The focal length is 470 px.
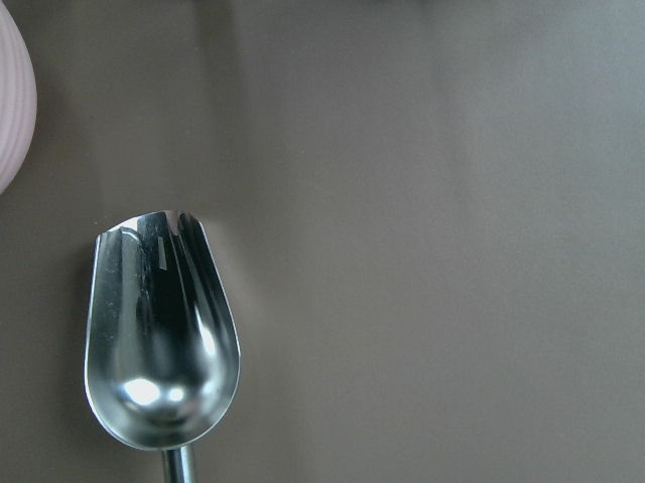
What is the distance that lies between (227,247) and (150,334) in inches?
2.92

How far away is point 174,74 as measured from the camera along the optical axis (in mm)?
314

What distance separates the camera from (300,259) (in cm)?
31.6

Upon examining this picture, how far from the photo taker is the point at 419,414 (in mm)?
317

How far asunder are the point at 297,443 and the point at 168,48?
0.28 meters

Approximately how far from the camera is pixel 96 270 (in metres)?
0.29

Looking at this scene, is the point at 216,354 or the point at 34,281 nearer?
the point at 216,354

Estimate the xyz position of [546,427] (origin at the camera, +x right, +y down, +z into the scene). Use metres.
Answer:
(0.151, 0.127, 0.314)

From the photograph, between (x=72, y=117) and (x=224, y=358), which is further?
(x=72, y=117)

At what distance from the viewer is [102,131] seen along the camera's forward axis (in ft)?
1.04

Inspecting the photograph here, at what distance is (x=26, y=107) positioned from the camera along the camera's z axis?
0.26m

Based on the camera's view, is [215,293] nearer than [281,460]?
Yes

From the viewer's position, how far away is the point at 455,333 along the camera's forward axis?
12.37 inches

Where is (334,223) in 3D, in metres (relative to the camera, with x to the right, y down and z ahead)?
(0.007, -0.011, 0.314)

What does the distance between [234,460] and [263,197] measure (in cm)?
18.3

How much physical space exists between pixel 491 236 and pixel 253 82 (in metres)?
0.19

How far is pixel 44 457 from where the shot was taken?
328 mm
